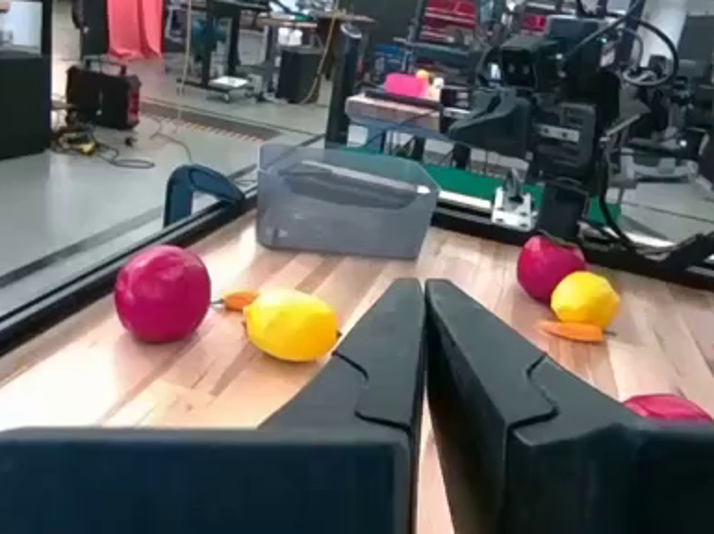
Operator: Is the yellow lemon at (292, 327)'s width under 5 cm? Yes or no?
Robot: No.
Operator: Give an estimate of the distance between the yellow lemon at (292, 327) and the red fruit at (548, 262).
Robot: About 28.7 cm.
